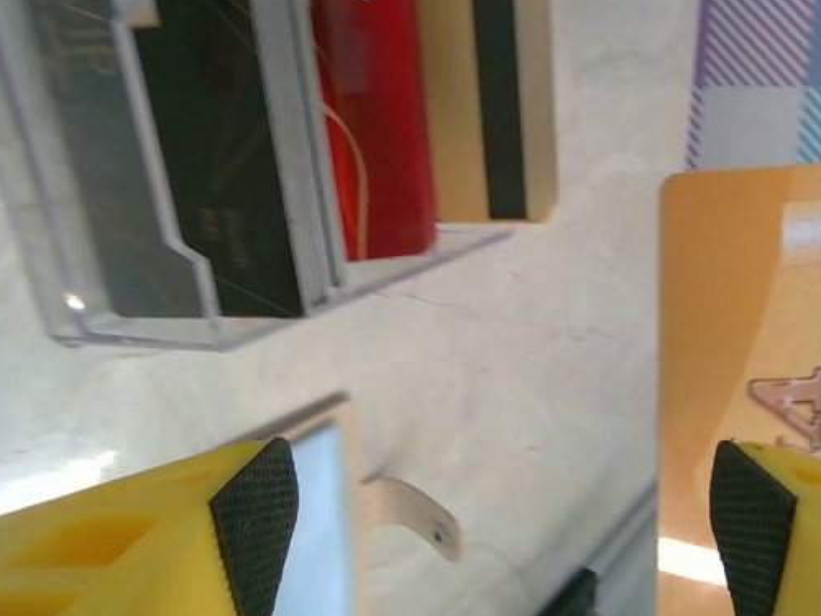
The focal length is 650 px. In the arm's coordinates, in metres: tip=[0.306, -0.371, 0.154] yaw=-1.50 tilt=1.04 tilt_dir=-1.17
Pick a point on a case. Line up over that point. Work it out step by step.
Case: pixel (64, 281)
Spot straight below the gripper: (56, 327)
Offset right in the picture: about 0.004 m
Offset up in the picture: about 0.012 m
Picture right, in the arm's axes = (cos(yaw), sin(yaw)) = (cos(-1.50), sin(-1.50)) = (0.071, -0.997)
Picture up, in the arm's axes = (-sin(yaw), cos(yaw)) = (0.997, 0.071)
Move = offset right * picture right + offset up * picture up = 0.004 * (0.071, -0.997) + 0.012 * (0.997, 0.071) = (0.012, -0.003) m
Goal = tip + move = (0.306, -0.371) + (0.012, -0.003) = (0.318, -0.374) m
Length of the move = sqrt(0.012^2 + (-0.003)^2) = 0.012 m
Lined up before moving (within 0.02 m)? 0.012 < 0.02, so yes
